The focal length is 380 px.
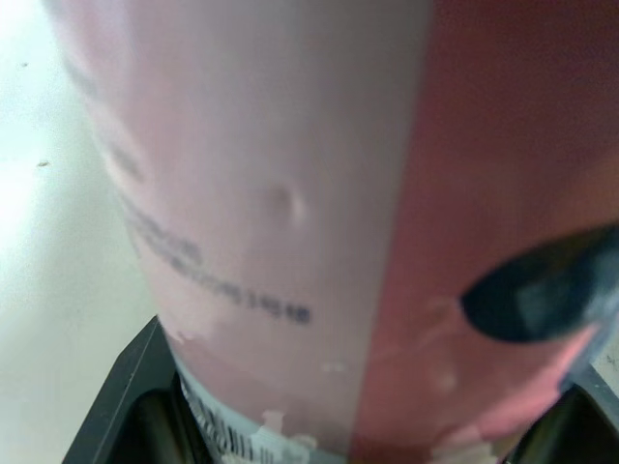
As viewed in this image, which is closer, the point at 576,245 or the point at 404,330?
the point at 404,330

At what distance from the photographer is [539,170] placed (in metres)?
0.043

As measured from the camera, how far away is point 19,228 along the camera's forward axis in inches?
4.86

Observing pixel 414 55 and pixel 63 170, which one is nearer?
pixel 414 55

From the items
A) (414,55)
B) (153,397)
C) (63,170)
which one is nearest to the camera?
(414,55)

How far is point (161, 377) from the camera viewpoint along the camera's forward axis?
63 mm

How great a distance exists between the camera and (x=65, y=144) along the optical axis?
12.9 centimetres

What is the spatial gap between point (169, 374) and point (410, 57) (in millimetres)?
59

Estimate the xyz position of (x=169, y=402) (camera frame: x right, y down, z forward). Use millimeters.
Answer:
(-23, 28, 62)

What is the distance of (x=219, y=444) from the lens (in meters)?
0.064

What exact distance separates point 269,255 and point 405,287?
1.7cm

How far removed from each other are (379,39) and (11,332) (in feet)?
0.447

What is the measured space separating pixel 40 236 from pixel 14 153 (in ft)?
0.109

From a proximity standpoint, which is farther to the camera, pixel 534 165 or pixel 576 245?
pixel 576 245

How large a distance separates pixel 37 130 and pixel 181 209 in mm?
119

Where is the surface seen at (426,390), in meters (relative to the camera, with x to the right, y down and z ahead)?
(0.016, 0.021, 0.051)

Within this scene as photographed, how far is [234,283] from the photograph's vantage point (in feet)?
0.158

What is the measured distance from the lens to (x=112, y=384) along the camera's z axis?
6.4cm

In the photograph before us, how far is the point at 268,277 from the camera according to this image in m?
0.047

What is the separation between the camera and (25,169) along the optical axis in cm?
12.8

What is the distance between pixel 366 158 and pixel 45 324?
0.120 metres

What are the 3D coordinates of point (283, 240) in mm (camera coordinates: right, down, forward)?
(-3, 1, 44)

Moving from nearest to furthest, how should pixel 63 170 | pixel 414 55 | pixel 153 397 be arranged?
1. pixel 414 55
2. pixel 153 397
3. pixel 63 170
